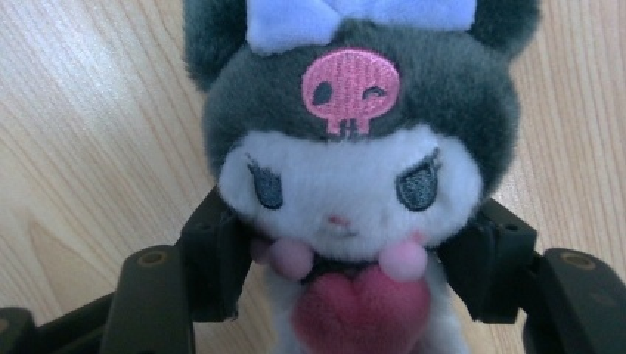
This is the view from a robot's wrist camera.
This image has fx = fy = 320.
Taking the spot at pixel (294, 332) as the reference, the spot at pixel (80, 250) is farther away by 0.042 metres.
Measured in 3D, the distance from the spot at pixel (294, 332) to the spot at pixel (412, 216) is 0.038 metres.
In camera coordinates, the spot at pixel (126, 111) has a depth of 0.106 metres.
